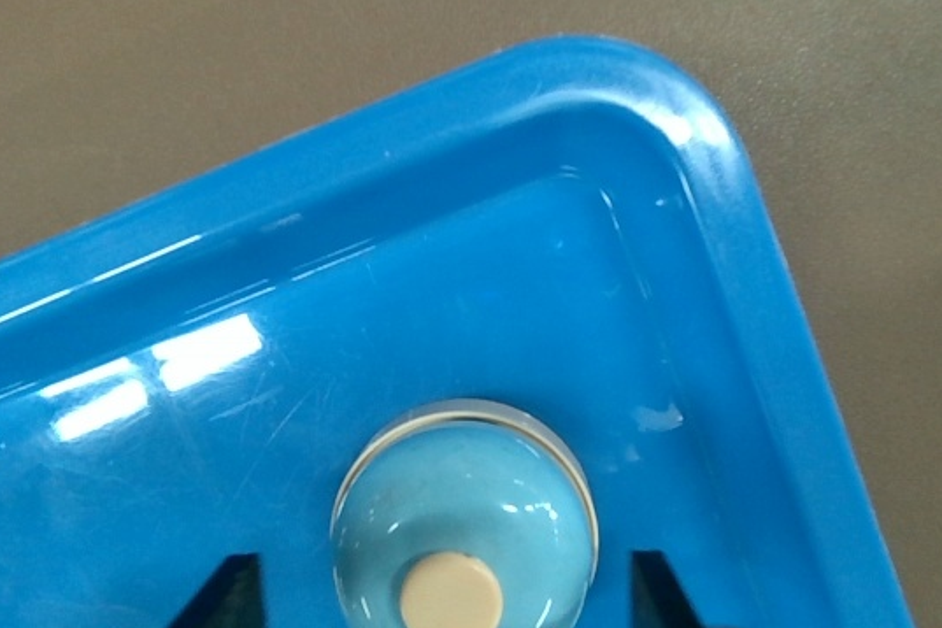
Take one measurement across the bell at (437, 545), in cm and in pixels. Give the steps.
True size ≈ 5.8 cm
Opposite edges: (334, 545), (597, 545)
Size in the image = 597 - 334 = 263 px
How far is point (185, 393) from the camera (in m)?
0.175
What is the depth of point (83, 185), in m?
0.175
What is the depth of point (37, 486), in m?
0.178
